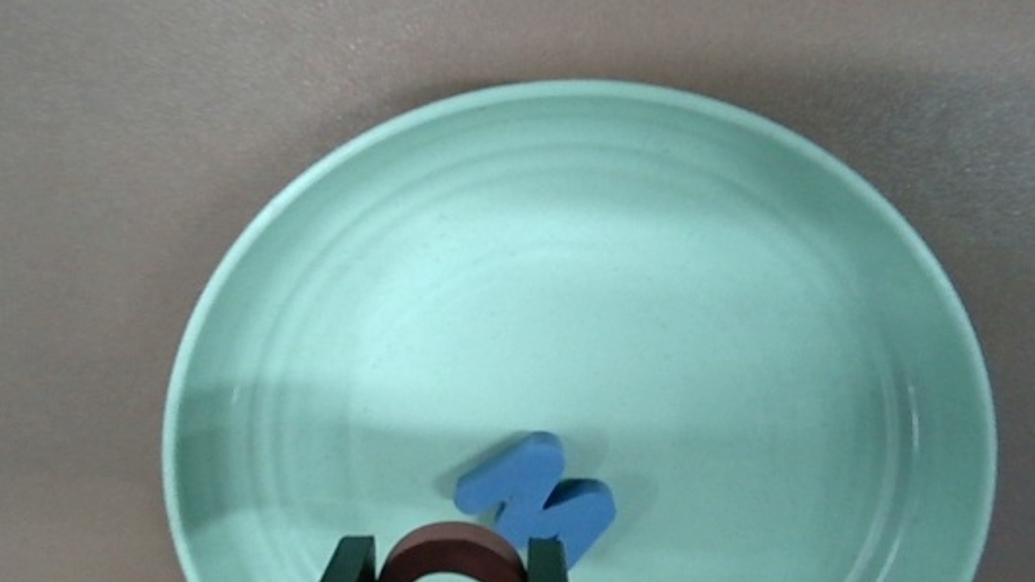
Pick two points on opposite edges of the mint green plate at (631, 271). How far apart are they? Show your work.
Physical size ≈ 18.7 cm
Opposite edges: (190, 326), (993, 441)
Size in the image = √((993 - 190)² + (441 - 326)²) = 811 px
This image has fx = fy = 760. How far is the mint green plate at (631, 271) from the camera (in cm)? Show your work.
Depth = focal length · physical size / size in the image = 760 · 18.7 / 811 = 17.5 cm
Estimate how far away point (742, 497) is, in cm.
20.1
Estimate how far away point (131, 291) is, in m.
0.20
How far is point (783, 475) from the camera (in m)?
0.20
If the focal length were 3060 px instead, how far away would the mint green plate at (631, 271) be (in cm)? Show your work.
Depth = focal length · physical size / size in the image = 3060 · 18.7 / 811 = 70.6 cm
